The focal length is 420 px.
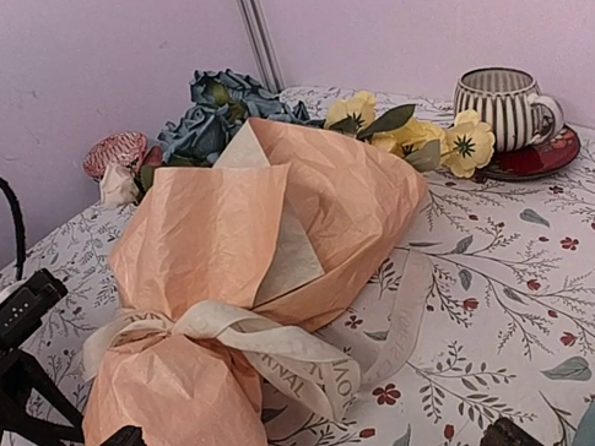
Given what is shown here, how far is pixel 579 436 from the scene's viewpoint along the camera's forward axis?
0.535ft

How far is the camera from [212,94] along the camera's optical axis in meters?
0.387

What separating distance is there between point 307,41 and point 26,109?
0.508 m

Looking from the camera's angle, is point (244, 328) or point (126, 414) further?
point (244, 328)

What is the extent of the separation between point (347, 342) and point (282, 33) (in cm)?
65.9

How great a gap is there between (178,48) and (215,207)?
56.5 cm

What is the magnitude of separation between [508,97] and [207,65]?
0.577 m

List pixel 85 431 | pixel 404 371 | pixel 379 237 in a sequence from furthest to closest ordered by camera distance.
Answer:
pixel 379 237, pixel 404 371, pixel 85 431

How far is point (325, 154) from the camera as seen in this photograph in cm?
31.4

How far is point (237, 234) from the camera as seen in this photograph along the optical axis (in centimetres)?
25.4

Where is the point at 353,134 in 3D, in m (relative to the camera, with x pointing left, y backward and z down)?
(-0.047, -0.345, -0.075)

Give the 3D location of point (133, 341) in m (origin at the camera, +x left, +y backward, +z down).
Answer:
(0.101, -0.235, 0.071)

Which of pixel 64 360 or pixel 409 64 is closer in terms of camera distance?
pixel 64 360

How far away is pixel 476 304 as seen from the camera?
0.925ft

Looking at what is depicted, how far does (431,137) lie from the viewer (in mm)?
353

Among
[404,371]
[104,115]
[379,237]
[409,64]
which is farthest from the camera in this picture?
[104,115]

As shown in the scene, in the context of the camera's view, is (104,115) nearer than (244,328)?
No

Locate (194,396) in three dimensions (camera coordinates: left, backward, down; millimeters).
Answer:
(54, -200, 90)

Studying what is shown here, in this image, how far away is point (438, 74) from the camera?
1.862 feet

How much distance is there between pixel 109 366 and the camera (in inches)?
8.17

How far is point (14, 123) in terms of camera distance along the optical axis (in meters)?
0.556

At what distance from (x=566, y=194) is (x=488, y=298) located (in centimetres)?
16.0

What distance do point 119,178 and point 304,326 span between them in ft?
0.854
